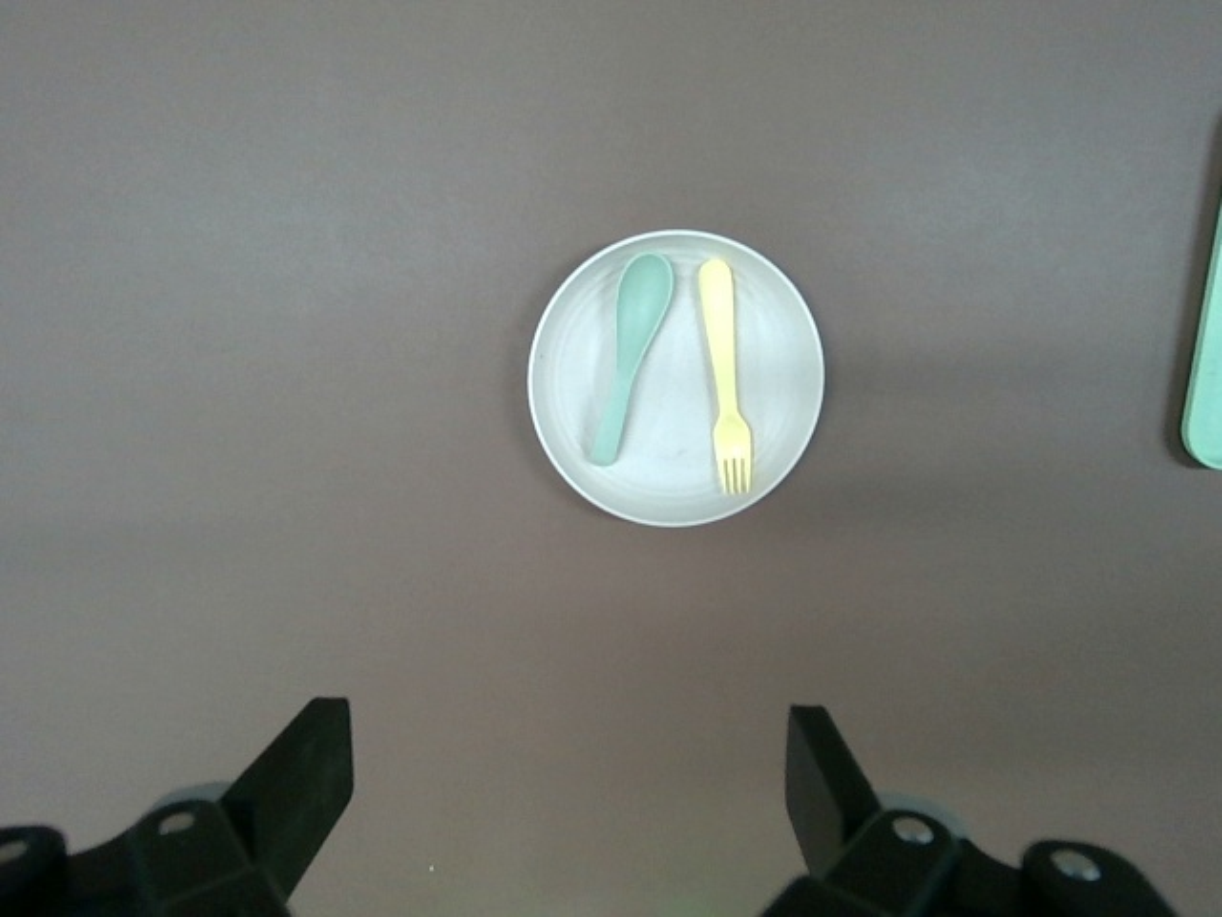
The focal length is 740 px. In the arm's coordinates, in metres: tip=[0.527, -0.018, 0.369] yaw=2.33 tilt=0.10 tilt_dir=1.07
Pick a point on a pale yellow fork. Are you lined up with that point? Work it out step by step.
Pale yellow fork: pixel (726, 373)
Spot straight below the gripper: (586, 460)
Offset right in the picture ≈ 0.098 m
Offset up in the picture ≈ 0.060 m
Picture right, in the arm's axes = (cos(yaw), sin(yaw)) = (cos(2.33), sin(2.33)) = (-0.688, 0.725)
Picture up, in the arm's axes = (-sin(yaw), cos(yaw)) = (-0.725, -0.688)
Move = offset right × picture right + offset up × picture up = 0.098 × (-0.688, 0.725) + 0.060 × (-0.725, -0.688) = (-0.111, 0.030) m
Target = tip + move = (0.527, -0.018) + (-0.111, 0.030) = (0.416, 0.012) m
Distance to move = √((-0.111)² + 0.030²) = 0.115 m
Lined up (within 0.02 m)? 0.115 ≥ 0.02, so no
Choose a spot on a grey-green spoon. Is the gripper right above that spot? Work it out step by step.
Grey-green spoon: pixel (629, 354)
Spot straight below the gripper: (586, 460)
Offset right in the picture ≈ 0.031 m
Offset up in the picture ≈ 0.074 m
Picture right, in the arm's axes = (cos(yaw), sin(yaw)) = (cos(2.33), sin(2.33)) = (-0.688, 0.725)
Picture up, in the arm's axes = (-sin(yaw), cos(yaw)) = (-0.725, -0.688)
Move = offset right × picture right + offset up × picture up = 0.031 × (-0.688, 0.725) + 0.074 × (-0.725, -0.688) = (-0.075, -0.028) m
Target = tip + move = (0.527, -0.018) + (-0.075, -0.028) = (0.452, -0.046) m
Distance to move = √((-0.075)² + (-0.028)²) = 0.080 m
Lined up (within 0.02 m)? 0.080 ≥ 0.02, so no
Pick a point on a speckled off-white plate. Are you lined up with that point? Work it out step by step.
Speckled off-white plate: pixel (676, 459)
Spot straight below the gripper: (586, 460)
Offset right in the picture ≈ 0.065 m
Offset up in the picture ≈ -0.001 m
Picture right, in the arm's axes = (cos(yaw), sin(yaw)) = (cos(2.33), sin(2.33)) = (-0.688, 0.725)
Picture up, in the arm's axes = (-sin(yaw), cos(yaw)) = (-0.725, -0.688)
Move = offset right × picture right + offset up × picture up = 0.065 × (-0.688, 0.725) + (-0.001) × (-0.725, -0.688) = (-0.044, 0.048) m
Target = tip + move = (0.527, -0.018) + (-0.044, 0.048) = (0.483, 0.030) m
Distance to move = √((-0.044)² + 0.048²) = 0.065 m
Lined up (within 0.02 m)? 0.065 ≥ 0.02, so no
